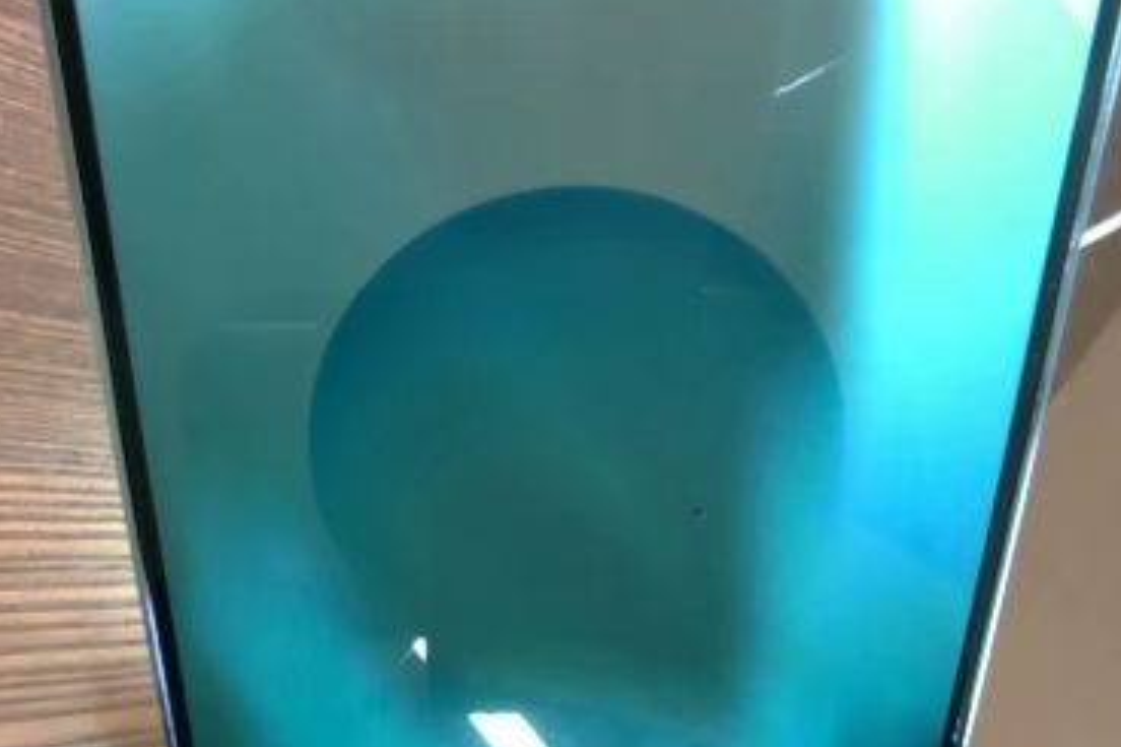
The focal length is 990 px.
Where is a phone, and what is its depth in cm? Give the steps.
Position in the image: (583, 202)
Opposite edges: (123, 466), (1025, 466)
Apparent size = 1025 - 123 = 902 px
Actual size ≈ 6.8 cm
Distance from the camera = focal length * actual size / apparent size = 990 * 6.8 / 902 = 7.5 cm
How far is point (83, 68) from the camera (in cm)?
6.4
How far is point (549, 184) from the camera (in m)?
0.07
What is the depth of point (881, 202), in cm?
6.8
